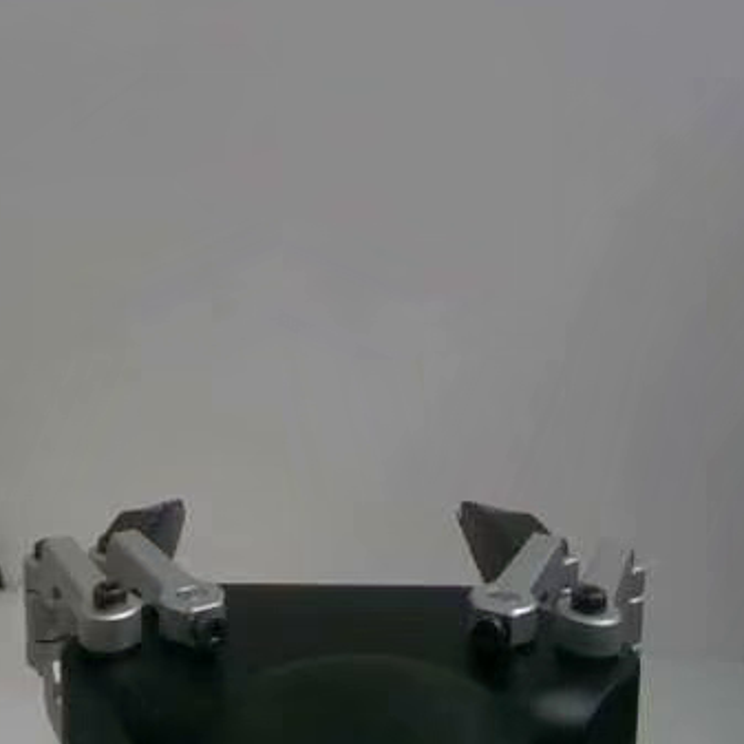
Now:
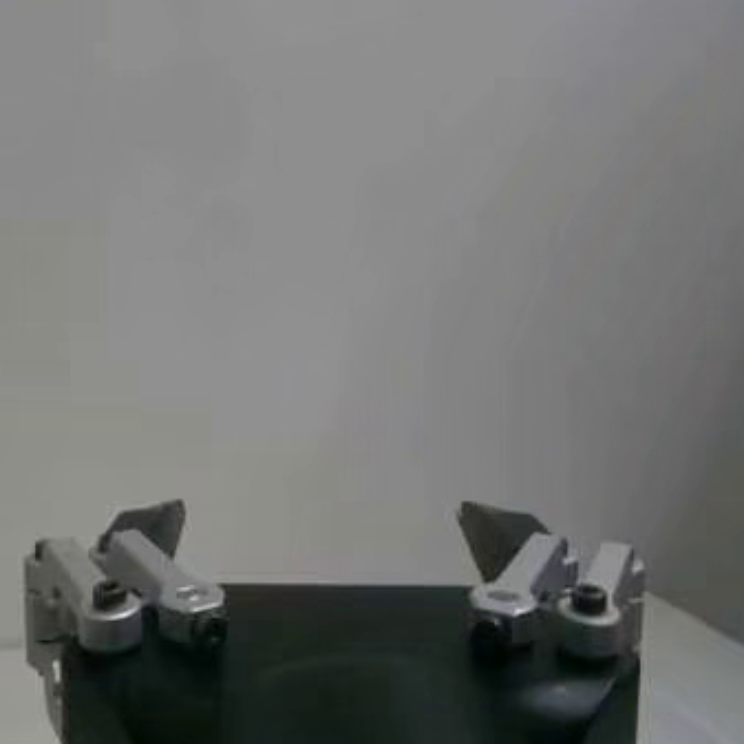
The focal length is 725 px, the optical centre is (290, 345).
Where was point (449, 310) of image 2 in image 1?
[623, 321]
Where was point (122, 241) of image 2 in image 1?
[251, 192]
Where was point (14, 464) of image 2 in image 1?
[112, 416]
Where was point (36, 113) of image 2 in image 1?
[176, 36]
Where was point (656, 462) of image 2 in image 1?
out of view
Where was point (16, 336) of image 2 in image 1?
[129, 282]
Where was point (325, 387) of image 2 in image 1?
[456, 389]
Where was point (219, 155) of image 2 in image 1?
[374, 102]
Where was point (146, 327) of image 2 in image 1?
[265, 292]
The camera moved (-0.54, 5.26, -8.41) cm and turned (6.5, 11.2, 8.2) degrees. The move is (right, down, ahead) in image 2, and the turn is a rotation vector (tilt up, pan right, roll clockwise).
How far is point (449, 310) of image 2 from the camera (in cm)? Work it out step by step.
In image 1: (623, 321)
Lens distortion: small
Corrected for the turn = (623, 321) rotated by (-6.5, -11.2, -8.2) degrees = (463, 368)
Disparity in y = 368 - 310 = 58 px
Pixels from centre = 368 - 345 = 23 px
Depth = (focal length * move down - pixels from centre * move ahead) / disparity = (725 * 5.26 - 23 * (-8.41)) / 58 = (3813.5 - (-193.43)) / 58 = 4006.93 / 58 = 69.1 cm
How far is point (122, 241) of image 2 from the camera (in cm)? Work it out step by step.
In image 1: (251, 192)
Lens distortion: small
Corrected for the turn = (251, 192) rotated by (-6.5, -11.2, -8.2) degrees = (92, 290)
Disparity in y = 290 - 241 = 49 px
Pixels from centre = 290 - 345 = -55 px
Depth = (focal length * move down - pixels from centre * move ahead) / disparity = (725 * 5.26 - (-55) * (-8.41)) / 49 = (3813.5 - 462.55) / 49 = 3350.95 / 49 = 68.4 cm
